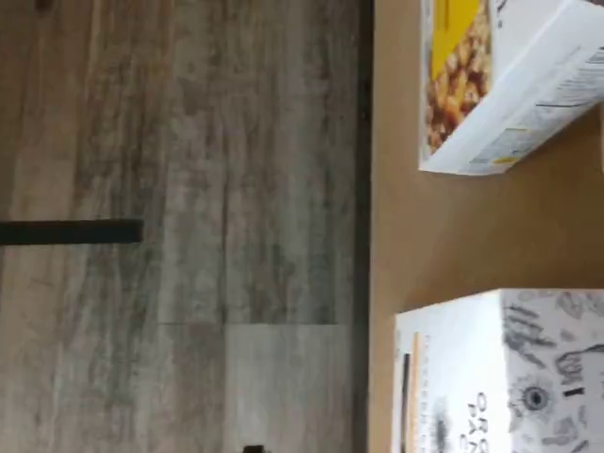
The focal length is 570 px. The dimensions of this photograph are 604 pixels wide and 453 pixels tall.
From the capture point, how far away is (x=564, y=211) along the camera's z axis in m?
0.387

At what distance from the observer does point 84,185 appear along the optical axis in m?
0.450

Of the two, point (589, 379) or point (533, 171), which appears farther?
point (533, 171)

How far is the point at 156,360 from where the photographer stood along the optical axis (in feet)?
1.401

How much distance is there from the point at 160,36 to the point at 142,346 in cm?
25.4

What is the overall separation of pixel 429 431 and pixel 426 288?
0.410 feet

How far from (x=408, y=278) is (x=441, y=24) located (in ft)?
0.521

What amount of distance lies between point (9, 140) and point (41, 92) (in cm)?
4.6

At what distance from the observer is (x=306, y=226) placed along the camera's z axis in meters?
0.454

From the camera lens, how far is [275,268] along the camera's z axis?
0.446m

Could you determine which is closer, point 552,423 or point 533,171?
point 552,423

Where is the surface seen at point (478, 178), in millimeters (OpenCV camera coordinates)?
(114, -39, 389)

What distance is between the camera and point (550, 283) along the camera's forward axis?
0.378 meters

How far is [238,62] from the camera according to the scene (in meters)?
0.476

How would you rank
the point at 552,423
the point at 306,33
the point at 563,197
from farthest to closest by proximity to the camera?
1. the point at 306,33
2. the point at 563,197
3. the point at 552,423

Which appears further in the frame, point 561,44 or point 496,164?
point 496,164

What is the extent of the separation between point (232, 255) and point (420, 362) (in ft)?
0.655

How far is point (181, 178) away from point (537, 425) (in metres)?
0.341

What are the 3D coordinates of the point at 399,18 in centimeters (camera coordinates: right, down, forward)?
(6.4, -15.7, 41.1)

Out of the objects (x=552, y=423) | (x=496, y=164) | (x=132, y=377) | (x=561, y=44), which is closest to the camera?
(x=552, y=423)

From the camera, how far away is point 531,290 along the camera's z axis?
19.2 centimetres

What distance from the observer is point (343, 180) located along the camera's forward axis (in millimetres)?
462

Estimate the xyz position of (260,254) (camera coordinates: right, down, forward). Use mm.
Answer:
(-40, 14, 447)
